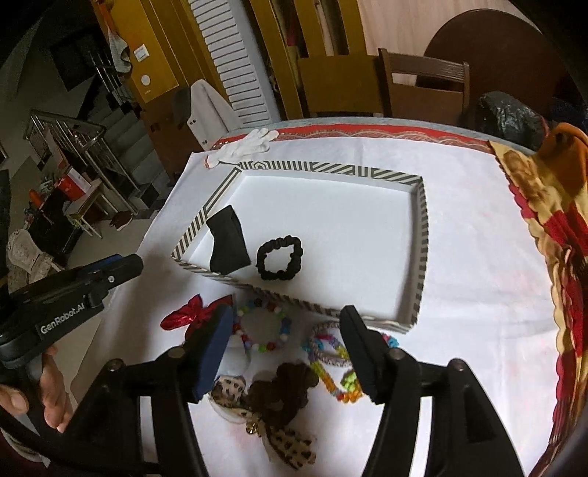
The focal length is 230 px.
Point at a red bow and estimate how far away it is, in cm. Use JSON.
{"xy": [193, 313], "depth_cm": 25.5}
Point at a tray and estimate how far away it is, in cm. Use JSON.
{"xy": [360, 221], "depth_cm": 29.9}
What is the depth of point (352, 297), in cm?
24.2
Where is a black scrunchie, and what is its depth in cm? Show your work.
Pixel: (293, 269)
Endpoints: (256, 258), (301, 257)
Apparent size = √((301 - 256)² + (258 - 257)²) = 45 px
Actual size ≈ 5.6 cm
Distance = focal length × actual size / apparent size = 230 × 5.6 / 45 = 28.6 cm
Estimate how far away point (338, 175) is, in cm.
34.5
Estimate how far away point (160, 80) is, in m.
0.755
